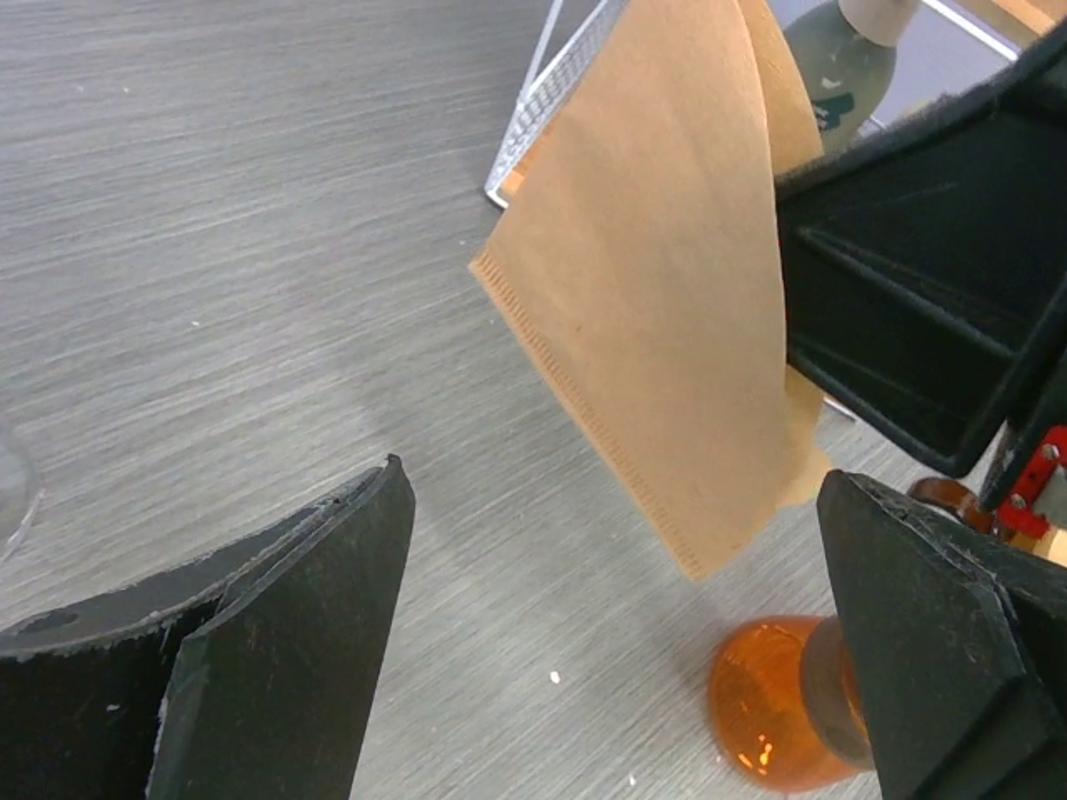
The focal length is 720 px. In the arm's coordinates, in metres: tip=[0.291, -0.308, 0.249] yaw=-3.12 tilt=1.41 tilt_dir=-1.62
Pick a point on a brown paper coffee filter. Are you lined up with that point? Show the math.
Brown paper coffee filter: pixel (627, 267)
Spot straight below the gripper: (435, 674)
Offset right in the picture ≈ -0.004 m
Offset up in the picture ≈ 0.049 m
Picture right, in the arm's axes = (cos(yaw), sin(yaw)) = (cos(-3.12), sin(-3.12)) = (-1.000, -0.022)
Picture up, in the arm's axes = (-sin(yaw), cos(yaw)) = (0.022, -1.000)
Move = offset right * picture right + offset up * picture up = -0.004 * (-1.000, -0.022) + 0.049 * (0.022, -1.000) = (0.005, -0.049) m
Target = tip + move = (0.291, -0.308) + (0.005, -0.049) = (0.296, -0.357) m
Length of the move = sqrt(0.005^2 + (-0.049)^2) = 0.049 m
Lined up (within 0.02 m)? 0.049 >= 0.02, so no
